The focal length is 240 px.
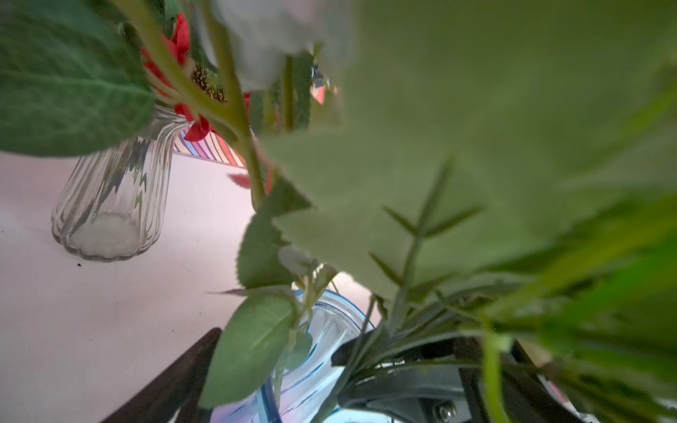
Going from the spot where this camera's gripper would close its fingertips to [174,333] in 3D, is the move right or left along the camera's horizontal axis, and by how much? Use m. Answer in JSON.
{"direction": "left", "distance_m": 0.200}

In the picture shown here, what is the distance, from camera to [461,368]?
3.59 inches

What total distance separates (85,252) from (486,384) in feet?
1.30

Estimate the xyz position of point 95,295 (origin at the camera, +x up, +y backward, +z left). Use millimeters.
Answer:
(-92, -264, 274)

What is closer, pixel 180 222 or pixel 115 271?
pixel 115 271

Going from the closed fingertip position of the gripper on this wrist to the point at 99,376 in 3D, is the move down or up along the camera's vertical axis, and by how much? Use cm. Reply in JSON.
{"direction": "down", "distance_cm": 10.0}

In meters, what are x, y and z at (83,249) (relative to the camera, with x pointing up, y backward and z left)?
(-0.044, -0.274, 0.297)

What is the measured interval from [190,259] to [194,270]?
0.78 inches

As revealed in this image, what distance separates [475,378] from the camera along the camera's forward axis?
0.08 meters

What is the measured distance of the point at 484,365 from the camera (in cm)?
7.6

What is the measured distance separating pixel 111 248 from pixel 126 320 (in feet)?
0.27

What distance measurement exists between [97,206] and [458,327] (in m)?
0.36

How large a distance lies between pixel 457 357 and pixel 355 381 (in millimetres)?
51

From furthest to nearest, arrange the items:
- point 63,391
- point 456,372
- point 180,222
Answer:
point 180,222, point 63,391, point 456,372

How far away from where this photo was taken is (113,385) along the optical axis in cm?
22.6

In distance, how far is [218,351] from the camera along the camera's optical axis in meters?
0.08

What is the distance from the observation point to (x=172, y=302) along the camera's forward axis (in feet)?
1.01

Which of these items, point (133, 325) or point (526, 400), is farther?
point (133, 325)

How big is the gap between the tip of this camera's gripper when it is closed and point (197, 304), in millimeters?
310

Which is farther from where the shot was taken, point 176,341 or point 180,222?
point 180,222

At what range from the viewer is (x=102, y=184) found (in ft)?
0.82

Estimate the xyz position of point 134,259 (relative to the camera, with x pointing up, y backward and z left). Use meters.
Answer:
(-0.065, -0.315, 0.273)

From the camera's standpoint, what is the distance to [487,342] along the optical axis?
6.2 centimetres

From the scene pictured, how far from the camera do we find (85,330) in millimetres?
241

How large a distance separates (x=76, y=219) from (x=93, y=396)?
0.560 ft

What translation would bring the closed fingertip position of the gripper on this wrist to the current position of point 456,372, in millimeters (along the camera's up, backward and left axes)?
(-20, -13, -53)

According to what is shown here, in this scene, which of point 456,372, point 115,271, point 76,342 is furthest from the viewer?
point 115,271
